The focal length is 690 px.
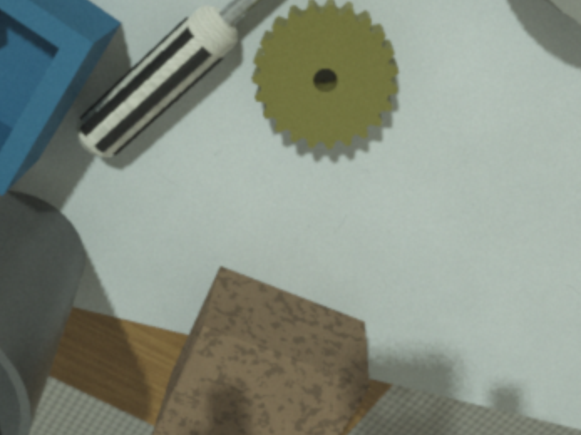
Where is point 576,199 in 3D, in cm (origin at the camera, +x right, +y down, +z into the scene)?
(11.5, -0.7, 27.2)

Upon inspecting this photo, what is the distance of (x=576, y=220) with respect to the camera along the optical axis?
276 millimetres

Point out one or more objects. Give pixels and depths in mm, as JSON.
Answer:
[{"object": "box", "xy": [263, 382], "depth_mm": 264}, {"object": "screwdriver", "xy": [174, 66], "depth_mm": 239}, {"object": "gear", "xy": [318, 97], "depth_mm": 244}]

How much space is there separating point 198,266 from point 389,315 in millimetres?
85

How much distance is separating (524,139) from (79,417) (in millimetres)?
1505

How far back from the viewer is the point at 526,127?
0.852 ft

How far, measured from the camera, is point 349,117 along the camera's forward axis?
247 mm

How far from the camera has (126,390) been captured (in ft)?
1.078

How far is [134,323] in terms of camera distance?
31.1 cm

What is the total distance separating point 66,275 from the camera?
26.6 centimetres

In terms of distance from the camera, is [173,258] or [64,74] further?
[173,258]

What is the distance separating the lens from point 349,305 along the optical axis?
0.300 meters

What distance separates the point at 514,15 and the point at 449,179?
6.6 cm

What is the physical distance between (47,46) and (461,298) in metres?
0.192

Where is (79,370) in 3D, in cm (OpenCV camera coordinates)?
(-9.6, 7.0, 32.5)

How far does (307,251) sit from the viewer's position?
0.289 meters
